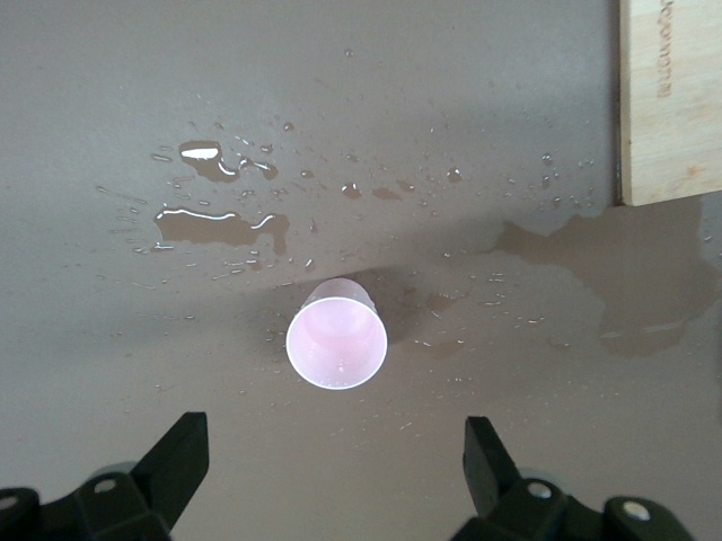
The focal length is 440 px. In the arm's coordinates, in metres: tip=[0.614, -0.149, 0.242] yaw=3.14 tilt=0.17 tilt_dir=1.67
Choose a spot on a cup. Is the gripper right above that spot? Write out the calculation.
Cup: pixel (324, 355)
Spot straight below the gripper: (347, 287)
Gap right in the image ≈ -0.022 m
Gap up in the image ≈ -0.062 m
Image right, in the arm's axes = (cos(yaw), sin(yaw)) = (cos(3.14), sin(3.14)) = (-1.000, 0.002)
Image up, in the arm's axes = (-sin(yaw), cos(yaw)) = (-0.002, -1.000)
Move = gap right × image right + gap up × image up = -0.022 × (-1.000, 0.002) + (-0.062) × (-0.002, -1.000) = (0.022, 0.062) m
Target = tip + move = (0.614, -0.149) + (0.022, 0.062) = (0.636, -0.087) m
Distance to move = √(0.022² + 0.062²) = 0.066 m
Lined up (within 0.02 m)? 0.066 ≥ 0.02, so no
